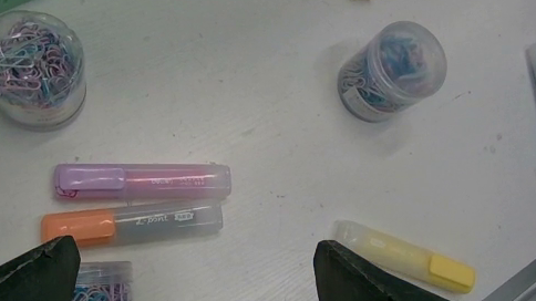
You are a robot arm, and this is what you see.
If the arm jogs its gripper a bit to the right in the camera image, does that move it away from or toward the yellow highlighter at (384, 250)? toward
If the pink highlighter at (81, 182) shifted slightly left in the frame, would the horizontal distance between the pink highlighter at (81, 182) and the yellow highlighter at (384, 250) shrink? no
